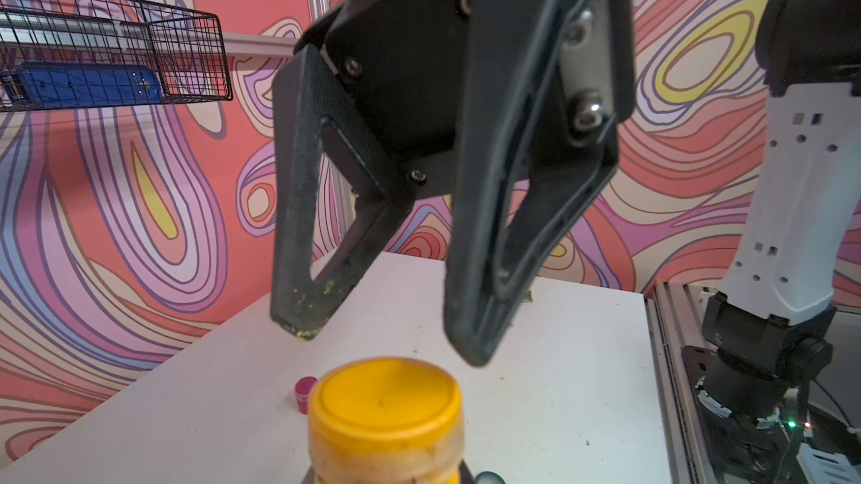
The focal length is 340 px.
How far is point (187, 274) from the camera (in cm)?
61.7
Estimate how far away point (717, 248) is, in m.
0.60
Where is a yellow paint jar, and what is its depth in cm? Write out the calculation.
Location: (386, 406)
Edge pixels: (316, 473), (458, 473)
Apparent size = 458 - 316 = 142 px
Physical size ≈ 2.9 cm
Depth = focal length · physical size / apparent size = 340 · 2.9 / 142 = 6.9 cm
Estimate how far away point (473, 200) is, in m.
0.07
